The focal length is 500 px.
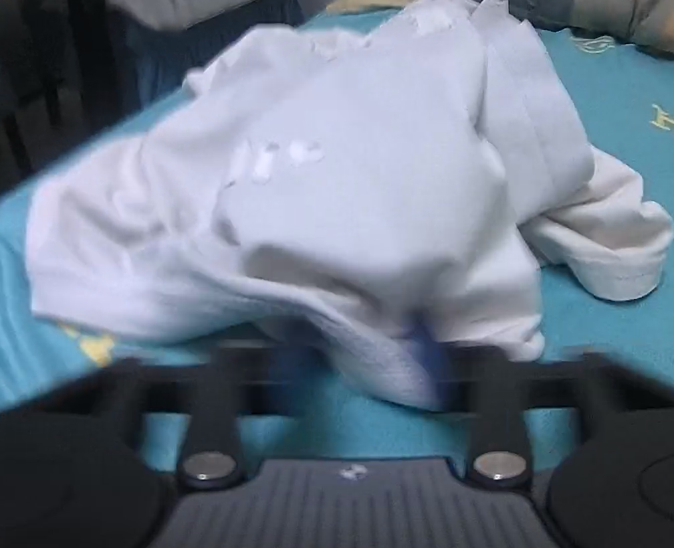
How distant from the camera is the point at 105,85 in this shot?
723mm

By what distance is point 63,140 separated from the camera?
116.9cm

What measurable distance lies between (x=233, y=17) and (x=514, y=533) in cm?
89.4

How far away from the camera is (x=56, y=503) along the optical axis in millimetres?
48

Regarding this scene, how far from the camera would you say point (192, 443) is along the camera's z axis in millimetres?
65

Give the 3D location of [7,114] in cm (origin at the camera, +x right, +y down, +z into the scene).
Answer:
(-73.6, -32.2, 87.8)

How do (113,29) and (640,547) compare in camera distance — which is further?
(113,29)

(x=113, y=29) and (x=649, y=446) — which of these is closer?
(x=649, y=446)

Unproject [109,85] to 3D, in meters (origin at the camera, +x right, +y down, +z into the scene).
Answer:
(-0.385, -0.302, 0.727)

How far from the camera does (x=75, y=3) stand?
614mm

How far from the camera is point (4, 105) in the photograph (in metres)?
0.863

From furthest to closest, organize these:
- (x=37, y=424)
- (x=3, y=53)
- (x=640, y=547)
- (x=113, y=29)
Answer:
(x=3, y=53)
(x=113, y=29)
(x=37, y=424)
(x=640, y=547)

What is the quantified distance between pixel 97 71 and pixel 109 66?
0.023m

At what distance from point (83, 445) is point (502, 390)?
0.215ft

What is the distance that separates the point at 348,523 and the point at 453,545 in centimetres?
1.2

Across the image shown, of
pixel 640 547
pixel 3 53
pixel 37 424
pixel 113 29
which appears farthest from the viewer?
pixel 3 53

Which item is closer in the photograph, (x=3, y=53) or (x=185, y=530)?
(x=185, y=530)

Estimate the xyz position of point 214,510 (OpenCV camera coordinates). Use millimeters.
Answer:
(-14, 28, 52)

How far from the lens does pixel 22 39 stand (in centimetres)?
106.6

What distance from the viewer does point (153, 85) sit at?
769 millimetres

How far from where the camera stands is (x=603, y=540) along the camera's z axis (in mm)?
43

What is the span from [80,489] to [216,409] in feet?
0.088
